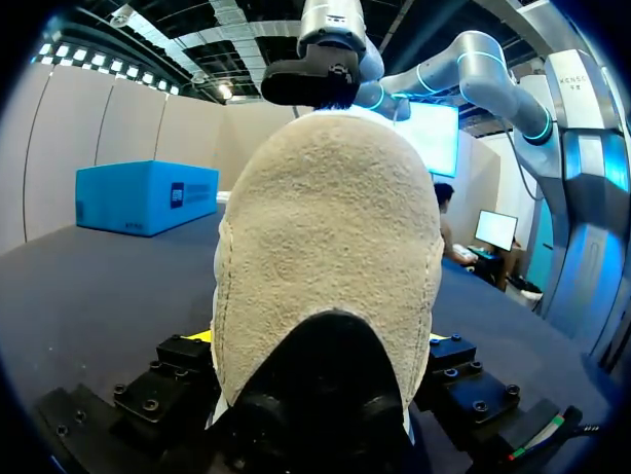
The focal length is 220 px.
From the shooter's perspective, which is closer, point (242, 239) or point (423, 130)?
point (242, 239)

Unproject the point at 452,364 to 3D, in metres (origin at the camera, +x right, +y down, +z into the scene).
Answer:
(0.057, 0.053, 0.066)

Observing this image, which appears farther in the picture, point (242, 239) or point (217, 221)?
point (217, 221)

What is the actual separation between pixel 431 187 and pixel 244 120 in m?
2.758

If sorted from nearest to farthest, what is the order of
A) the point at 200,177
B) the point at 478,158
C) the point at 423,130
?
the point at 200,177 < the point at 423,130 < the point at 478,158

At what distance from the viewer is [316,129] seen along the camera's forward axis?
2.63 inches

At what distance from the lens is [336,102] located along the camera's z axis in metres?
0.223

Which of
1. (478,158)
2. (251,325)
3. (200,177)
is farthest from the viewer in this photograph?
(478,158)

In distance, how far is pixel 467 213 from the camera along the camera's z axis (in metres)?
2.070

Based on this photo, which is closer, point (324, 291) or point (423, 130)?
point (324, 291)

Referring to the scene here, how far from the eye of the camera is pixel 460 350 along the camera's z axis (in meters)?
0.068

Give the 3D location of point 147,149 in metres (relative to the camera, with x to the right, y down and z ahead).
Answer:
(-1.752, -0.927, 1.628)

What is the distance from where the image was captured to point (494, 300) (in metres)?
0.239

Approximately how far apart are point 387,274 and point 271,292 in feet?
0.116

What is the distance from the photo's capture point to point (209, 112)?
2.122 meters

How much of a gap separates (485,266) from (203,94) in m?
6.253

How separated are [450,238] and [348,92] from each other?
6.109ft

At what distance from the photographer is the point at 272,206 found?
0.216ft

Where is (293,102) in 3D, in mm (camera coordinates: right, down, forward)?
(-28, -167, 232)

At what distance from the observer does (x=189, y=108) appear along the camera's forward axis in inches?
74.28

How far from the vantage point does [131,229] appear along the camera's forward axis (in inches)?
12.04

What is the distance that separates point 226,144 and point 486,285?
9.054 feet

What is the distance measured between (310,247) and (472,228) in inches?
110.84
